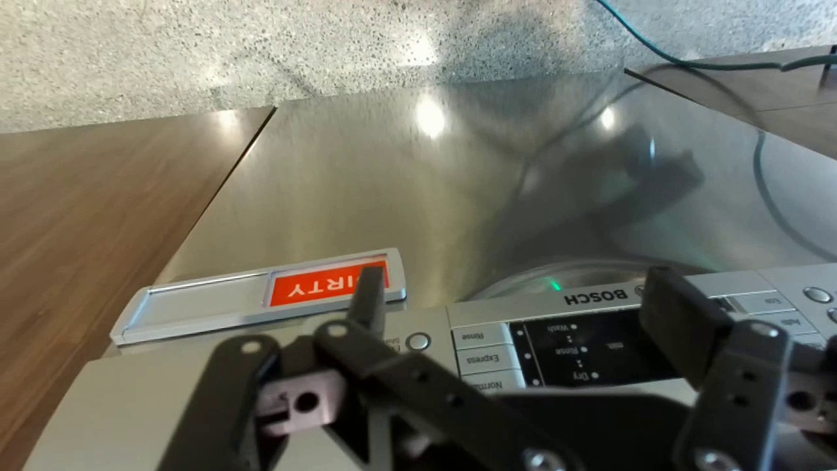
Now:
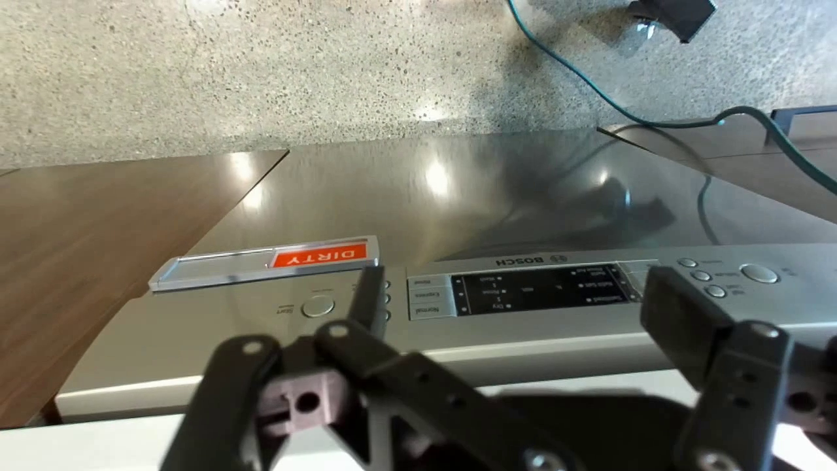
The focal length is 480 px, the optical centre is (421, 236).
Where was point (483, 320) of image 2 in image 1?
hidden
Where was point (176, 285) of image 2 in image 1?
[147, 335]
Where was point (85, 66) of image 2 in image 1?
[25, 11]
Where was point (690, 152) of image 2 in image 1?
[738, 100]
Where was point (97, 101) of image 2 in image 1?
[45, 53]
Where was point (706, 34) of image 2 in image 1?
out of view
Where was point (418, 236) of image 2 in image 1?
[447, 241]
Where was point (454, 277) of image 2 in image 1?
[513, 327]
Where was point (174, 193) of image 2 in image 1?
[145, 173]
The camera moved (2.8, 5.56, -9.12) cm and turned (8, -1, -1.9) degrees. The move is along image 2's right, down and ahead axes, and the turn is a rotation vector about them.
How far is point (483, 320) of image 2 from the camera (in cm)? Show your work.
Same point in image 1: hidden, so can't triangulate
Depth by eye ~ 29.6 cm
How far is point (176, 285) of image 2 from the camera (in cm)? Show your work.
Same point in image 1: (147, 335)
Lens distortion: small
Without the rotation = (147, 335) rotated by (-8, 1, 1.9) degrees = (143, 397)
Disparity in y = 397 - 285 = 112 px
Pixels from centre = 397 - 236 = 161 px
Depth = (focal length * move down - pixels from centre * move ahead) / disparity = (480 * 5.56 - 161 * (-9.12)) / 112 = (2668.8 - (-1468.32)) / 112 = 4137.12 / 112 = 36.9 cm
